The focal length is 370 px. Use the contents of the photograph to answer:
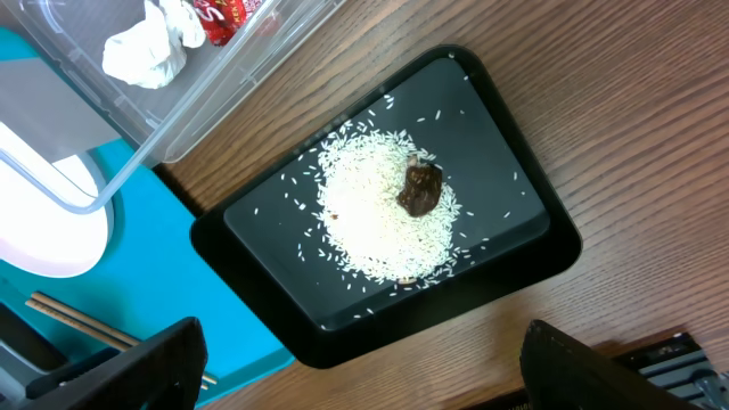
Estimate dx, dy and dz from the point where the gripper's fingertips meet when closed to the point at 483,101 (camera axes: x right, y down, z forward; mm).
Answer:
(89, -109, 173)

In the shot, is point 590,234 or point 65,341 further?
point 65,341

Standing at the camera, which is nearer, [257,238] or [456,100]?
[456,100]

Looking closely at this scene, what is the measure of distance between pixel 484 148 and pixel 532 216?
0.072 metres

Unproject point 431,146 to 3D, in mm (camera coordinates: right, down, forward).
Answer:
(54, -44, 287)

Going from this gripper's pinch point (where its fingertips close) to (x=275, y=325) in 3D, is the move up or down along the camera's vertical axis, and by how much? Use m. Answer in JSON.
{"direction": "down", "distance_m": 0.081}

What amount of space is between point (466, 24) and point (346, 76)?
0.300 feet

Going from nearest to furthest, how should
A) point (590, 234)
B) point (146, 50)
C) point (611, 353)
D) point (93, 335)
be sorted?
point (146, 50) < point (590, 234) < point (611, 353) < point (93, 335)

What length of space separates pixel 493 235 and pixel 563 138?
93 millimetres

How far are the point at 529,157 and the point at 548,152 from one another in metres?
0.019

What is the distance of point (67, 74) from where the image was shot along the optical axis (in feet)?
0.975

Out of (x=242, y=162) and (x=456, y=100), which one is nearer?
(x=456, y=100)

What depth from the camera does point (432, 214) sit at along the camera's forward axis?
31.1 centimetres

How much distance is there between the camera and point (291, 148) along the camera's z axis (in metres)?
0.313

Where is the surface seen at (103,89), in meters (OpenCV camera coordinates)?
(-0.218, -0.096, 0.309)

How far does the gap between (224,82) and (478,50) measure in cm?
19.1

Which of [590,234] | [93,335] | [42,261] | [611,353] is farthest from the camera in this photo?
[93,335]

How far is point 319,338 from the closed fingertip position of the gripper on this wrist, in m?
0.309

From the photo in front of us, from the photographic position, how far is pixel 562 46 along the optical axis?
0.247m

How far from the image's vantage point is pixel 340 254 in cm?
34.5

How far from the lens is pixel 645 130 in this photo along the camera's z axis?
0.260 metres

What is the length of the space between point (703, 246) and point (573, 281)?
9.6cm

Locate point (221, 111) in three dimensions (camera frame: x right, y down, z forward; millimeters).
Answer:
(-115, -76, 304)

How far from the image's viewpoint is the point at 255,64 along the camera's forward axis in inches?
11.06

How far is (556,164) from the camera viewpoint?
0.920 feet

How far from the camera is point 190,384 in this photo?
89mm

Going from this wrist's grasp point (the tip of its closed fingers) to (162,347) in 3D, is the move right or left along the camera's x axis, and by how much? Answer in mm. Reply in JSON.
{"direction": "left", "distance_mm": 41}
